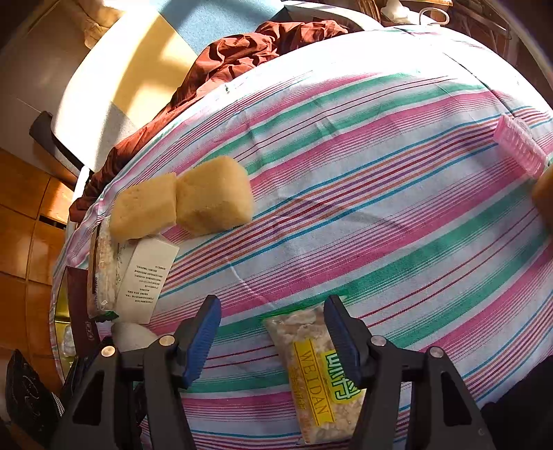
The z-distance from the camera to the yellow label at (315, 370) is 0.118 m.
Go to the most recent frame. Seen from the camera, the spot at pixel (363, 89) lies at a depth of 0.177 m.
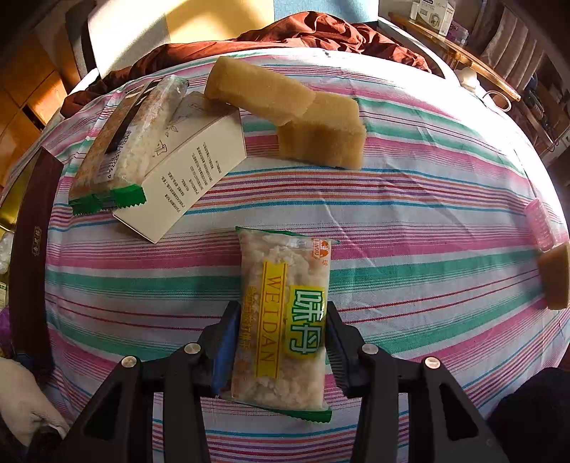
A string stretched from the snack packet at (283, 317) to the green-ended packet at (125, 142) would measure 0.119 m.
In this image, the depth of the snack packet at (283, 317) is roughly 0.101 m.
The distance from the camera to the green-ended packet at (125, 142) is 0.080 m.
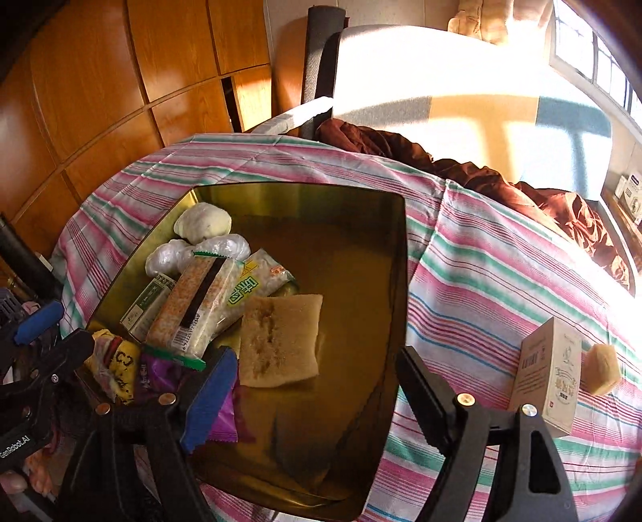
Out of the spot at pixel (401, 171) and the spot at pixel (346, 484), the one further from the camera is the spot at pixel (401, 171).
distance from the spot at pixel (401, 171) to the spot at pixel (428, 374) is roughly 0.358 m
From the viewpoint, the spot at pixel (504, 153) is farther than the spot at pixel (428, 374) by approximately 0.478 m.
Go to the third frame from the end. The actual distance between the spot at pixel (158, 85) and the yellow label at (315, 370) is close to 0.936 m.
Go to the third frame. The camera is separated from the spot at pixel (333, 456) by 0.144 m.
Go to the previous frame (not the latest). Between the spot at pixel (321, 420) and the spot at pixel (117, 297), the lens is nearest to the spot at pixel (321, 420).
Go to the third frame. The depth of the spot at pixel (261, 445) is 0.152 m.
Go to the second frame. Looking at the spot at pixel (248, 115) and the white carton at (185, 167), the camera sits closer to the white carton at (185, 167).
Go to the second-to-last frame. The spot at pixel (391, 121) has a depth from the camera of 0.172 m.
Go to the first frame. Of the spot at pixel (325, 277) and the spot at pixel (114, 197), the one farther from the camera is the spot at pixel (114, 197).
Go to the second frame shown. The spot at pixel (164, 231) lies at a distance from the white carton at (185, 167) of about 0.049 m.
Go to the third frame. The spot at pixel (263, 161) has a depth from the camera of 0.412 m.
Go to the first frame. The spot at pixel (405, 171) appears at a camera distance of 0.143 m.
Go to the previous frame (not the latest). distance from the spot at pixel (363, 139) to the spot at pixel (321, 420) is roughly 0.174 m
